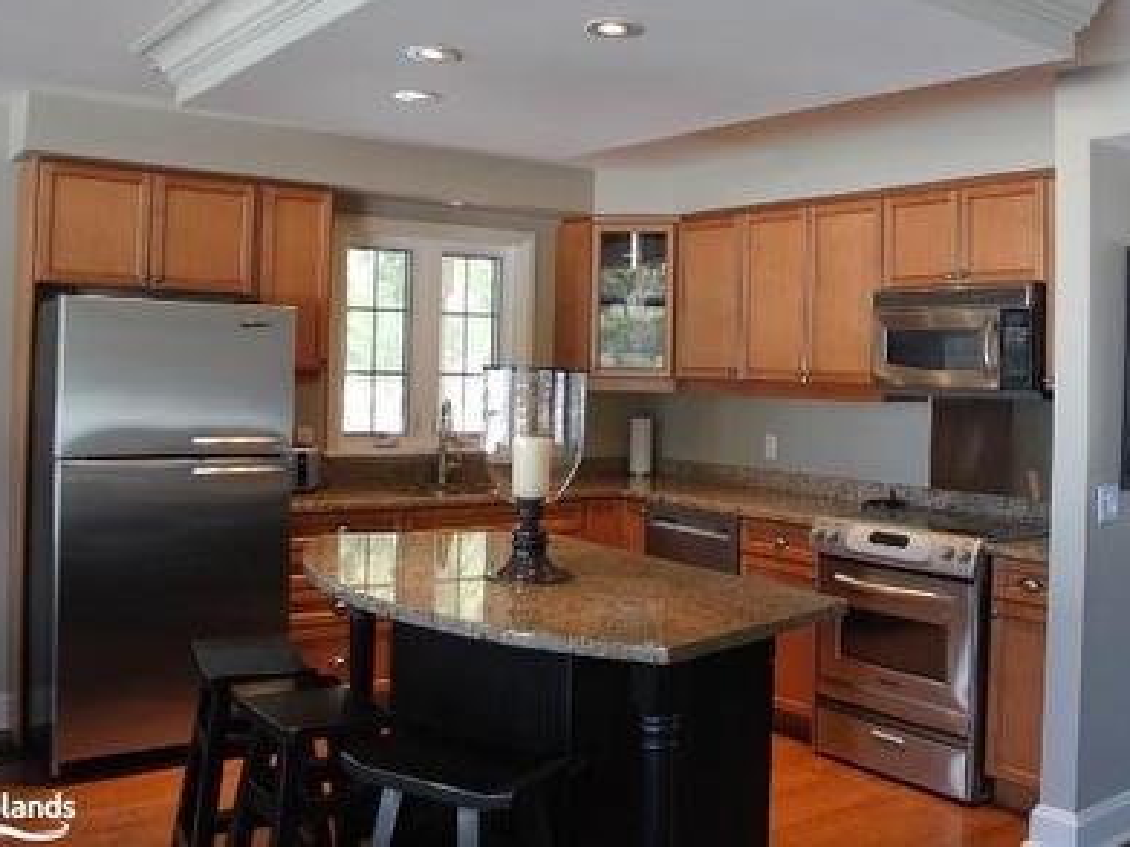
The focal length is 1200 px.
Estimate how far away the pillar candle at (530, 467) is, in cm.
281.4
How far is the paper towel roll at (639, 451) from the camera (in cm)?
600.8
